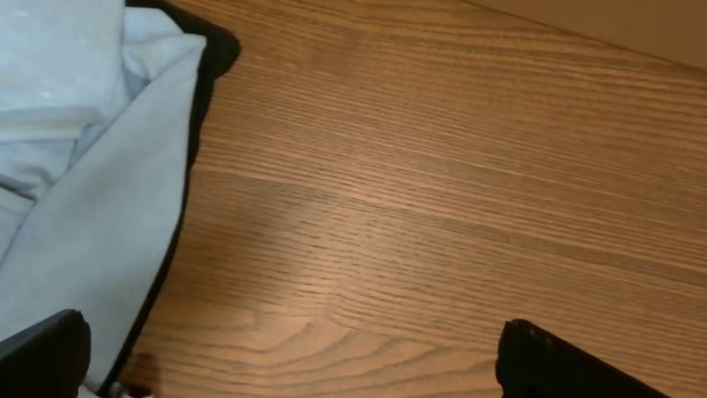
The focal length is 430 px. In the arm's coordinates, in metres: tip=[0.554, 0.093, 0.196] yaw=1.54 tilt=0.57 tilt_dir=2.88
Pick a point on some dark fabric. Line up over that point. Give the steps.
Dark fabric: pixel (222, 51)
Going straight down, the gripper lands at: (250, 259)
Error right in the image: about -0.022 m
Error up in the image: about 0.139 m
Image right, in the arm's axes = (cos(yaw), sin(yaw)) = (cos(1.54), sin(1.54)) = (0.031, 1.000)
Image up, in the arm's axes = (-sin(yaw), cos(yaw)) = (-1.000, 0.031)
Move = error right * image right + error up * image up = -0.022 * (0.031, 1.000) + 0.139 * (-1.000, 0.031) = (-0.140, -0.018) m
New position = tip + move = (0.554, 0.093) + (-0.140, -0.018) = (0.414, 0.075) m
Length of the move = sqrt((-0.140)^2 + (-0.018)^2) = 0.141 m
Lined up before the move (within 0.02 m)? 0.141 >= 0.02, so no
